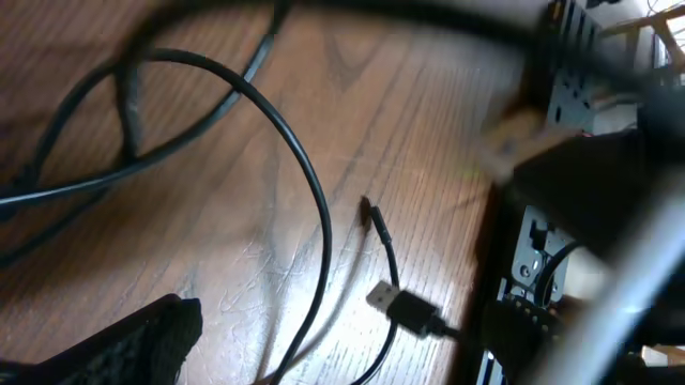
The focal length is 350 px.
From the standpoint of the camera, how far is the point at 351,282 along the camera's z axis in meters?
0.228

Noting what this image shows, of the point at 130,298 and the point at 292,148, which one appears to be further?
the point at 292,148

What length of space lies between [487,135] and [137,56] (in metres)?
0.267

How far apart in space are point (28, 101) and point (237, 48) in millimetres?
103

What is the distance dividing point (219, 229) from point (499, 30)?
1.027 feet

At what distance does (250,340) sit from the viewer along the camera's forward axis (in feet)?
0.634

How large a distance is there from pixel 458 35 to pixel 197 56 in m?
0.220

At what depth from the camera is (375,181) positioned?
0.244 metres

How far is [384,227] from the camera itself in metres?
0.238

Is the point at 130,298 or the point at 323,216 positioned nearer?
the point at 130,298

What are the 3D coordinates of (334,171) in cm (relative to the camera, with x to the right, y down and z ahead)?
(-0.7, -1.4, 22.9)

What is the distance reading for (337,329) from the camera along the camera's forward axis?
0.220 m

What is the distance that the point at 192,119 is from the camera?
0.620 ft

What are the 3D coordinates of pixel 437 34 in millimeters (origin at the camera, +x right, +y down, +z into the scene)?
(77, -132, 289)

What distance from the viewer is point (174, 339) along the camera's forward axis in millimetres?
78

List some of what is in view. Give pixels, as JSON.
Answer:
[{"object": "black cable", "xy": [324, 241]}]

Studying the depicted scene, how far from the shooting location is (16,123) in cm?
15.3

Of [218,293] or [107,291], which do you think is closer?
[107,291]
